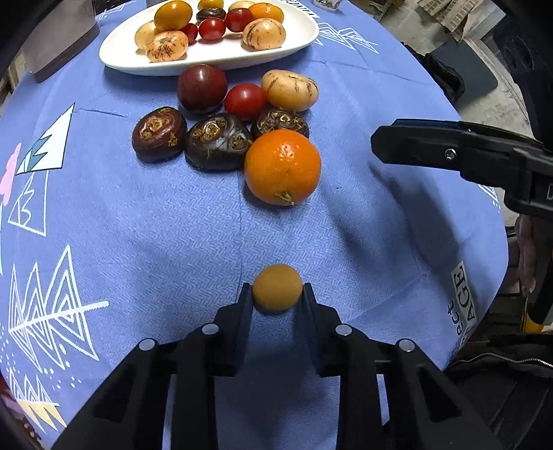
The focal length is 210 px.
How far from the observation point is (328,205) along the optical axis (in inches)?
5.92

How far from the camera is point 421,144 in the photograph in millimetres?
70

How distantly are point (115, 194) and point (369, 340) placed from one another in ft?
0.567

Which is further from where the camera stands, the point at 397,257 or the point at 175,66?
the point at 397,257

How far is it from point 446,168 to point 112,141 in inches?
8.62

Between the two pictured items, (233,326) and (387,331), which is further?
(387,331)

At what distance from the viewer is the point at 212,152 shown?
119 mm

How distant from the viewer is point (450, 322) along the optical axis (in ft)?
0.525

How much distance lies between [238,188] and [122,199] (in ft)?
0.280

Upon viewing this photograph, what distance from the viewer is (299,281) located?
11.5 cm

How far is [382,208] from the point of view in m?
0.161

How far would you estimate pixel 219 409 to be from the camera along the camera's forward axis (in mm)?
106

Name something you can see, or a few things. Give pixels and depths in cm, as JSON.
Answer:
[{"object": "blue-clothed desk", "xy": [138, 222], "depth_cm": 11.9}, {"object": "red tomato", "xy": [244, 100], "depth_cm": 12.6}, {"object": "small tan fruit", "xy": [275, 287], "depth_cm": 10.9}, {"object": "orange", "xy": [282, 167], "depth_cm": 10.6}, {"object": "striped pale fruit", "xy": [289, 89], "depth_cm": 12.6}]

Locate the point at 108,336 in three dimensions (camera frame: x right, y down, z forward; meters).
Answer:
(-0.117, 0.070, 0.099)

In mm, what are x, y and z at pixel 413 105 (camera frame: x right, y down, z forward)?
(190, -183, 211)

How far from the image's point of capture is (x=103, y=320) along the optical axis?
0.101 m

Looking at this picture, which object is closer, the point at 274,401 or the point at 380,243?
the point at 274,401

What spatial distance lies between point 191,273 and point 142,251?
0.036 meters
